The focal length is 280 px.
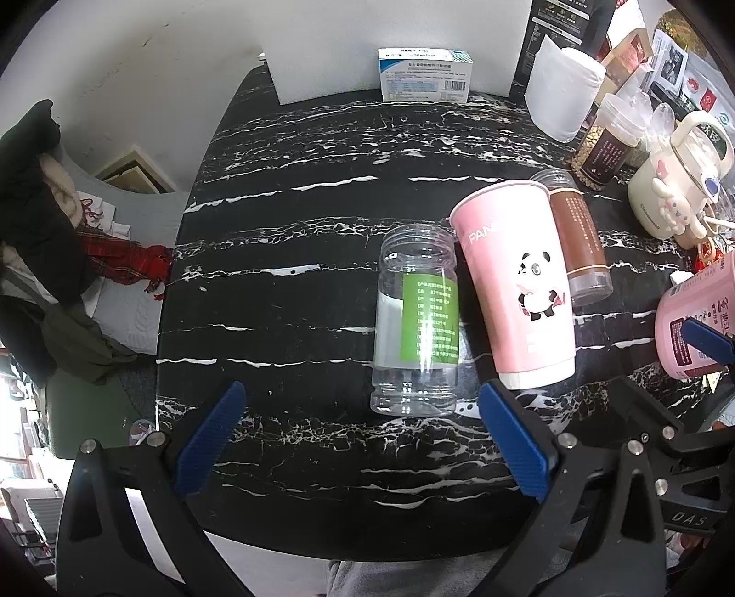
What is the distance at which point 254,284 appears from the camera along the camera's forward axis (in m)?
0.26

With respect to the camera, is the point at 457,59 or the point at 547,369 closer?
the point at 547,369

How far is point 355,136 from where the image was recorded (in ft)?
1.01

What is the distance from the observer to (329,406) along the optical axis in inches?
8.50

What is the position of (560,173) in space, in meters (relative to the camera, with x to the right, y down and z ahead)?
(0.184, -0.112, 0.197)

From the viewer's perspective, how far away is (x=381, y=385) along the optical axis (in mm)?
174

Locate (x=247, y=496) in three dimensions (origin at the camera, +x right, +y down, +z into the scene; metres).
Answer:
(-0.105, 0.185, 0.195)

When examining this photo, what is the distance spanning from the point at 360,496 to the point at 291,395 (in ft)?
0.34

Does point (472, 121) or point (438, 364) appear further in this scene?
point (472, 121)

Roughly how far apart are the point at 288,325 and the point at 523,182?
220 millimetres

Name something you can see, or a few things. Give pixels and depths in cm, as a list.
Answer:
- panda (524, 283): 15.9 cm
- brown-labelled jar (579, 244): 17.5 cm
- black marble table (294, 303): 24.7 cm
- green label (421, 317): 17.3 cm

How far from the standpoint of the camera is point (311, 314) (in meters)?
0.24

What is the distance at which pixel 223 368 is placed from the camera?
23.5 cm

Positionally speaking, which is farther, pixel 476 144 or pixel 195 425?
pixel 476 144

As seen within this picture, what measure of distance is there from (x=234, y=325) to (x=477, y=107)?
0.41 m

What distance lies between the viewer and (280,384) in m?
0.23

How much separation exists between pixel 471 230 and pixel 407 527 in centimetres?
24.4

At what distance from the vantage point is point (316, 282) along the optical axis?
0.25 metres
